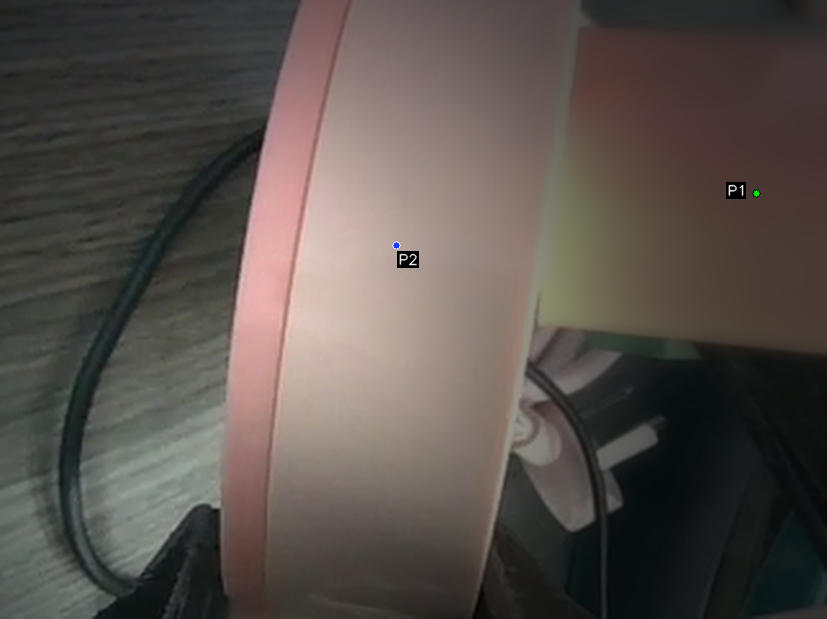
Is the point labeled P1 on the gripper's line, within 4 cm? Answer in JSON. {"value": false}
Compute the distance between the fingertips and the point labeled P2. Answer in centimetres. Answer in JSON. {"value_cm": 6.5}
